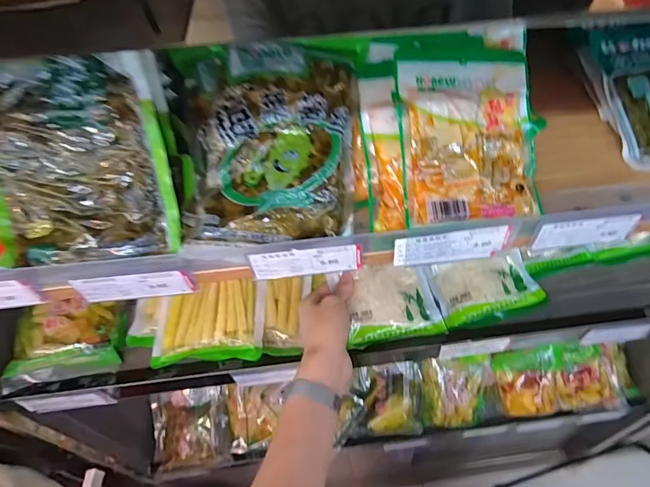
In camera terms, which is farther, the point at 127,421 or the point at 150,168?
the point at 127,421

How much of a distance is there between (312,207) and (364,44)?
0.167 metres

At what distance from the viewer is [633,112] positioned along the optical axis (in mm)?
423

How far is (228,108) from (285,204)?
10.2 centimetres

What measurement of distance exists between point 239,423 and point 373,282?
0.592 m

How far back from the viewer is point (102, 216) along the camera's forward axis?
389 millimetres

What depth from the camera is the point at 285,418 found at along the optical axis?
0.409m

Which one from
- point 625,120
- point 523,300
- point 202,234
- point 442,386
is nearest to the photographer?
point 202,234

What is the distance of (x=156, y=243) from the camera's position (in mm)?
395

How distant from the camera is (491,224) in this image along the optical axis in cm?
35.9

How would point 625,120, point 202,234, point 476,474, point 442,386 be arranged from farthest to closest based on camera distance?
1. point 476,474
2. point 442,386
3. point 625,120
4. point 202,234

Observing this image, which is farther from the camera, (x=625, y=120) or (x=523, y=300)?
(x=523, y=300)

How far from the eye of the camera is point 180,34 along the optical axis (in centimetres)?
55.1

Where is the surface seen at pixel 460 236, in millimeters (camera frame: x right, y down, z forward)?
(118, -7, 362)

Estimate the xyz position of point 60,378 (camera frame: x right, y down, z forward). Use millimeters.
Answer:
(-331, 167, 588)

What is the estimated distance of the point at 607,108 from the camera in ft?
1.456

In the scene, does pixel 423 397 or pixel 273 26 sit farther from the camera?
pixel 423 397

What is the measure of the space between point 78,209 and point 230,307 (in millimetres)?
244

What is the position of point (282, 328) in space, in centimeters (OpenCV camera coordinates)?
(-5.4, 11.2, 59.0)

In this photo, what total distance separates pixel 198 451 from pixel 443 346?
63.8 cm

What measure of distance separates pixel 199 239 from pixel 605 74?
46.2 centimetres

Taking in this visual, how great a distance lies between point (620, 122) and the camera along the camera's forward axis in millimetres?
429

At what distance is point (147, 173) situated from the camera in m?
0.387
